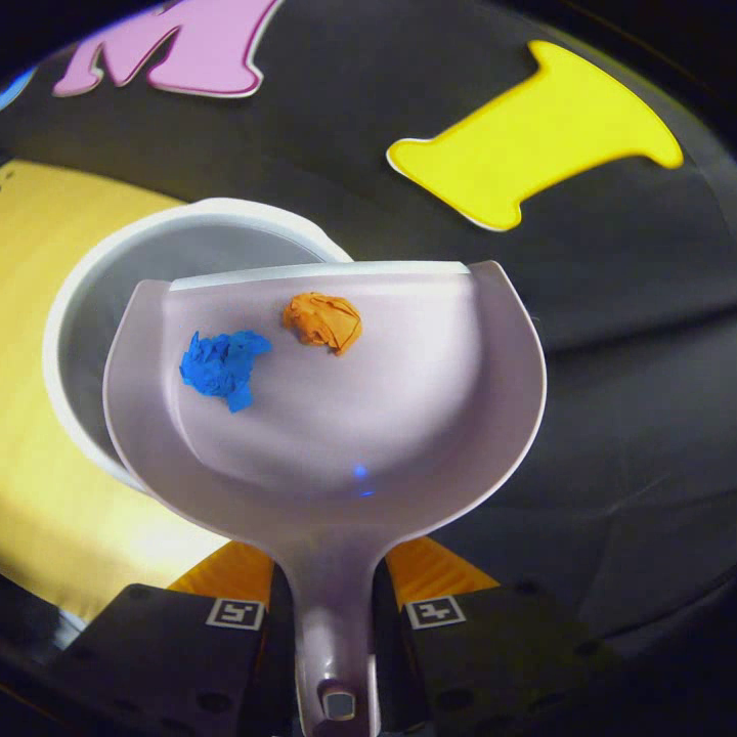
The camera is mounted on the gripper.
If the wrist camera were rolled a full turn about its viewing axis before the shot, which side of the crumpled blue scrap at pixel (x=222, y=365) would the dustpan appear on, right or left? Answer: right
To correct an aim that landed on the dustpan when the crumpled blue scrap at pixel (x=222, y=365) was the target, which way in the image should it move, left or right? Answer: left
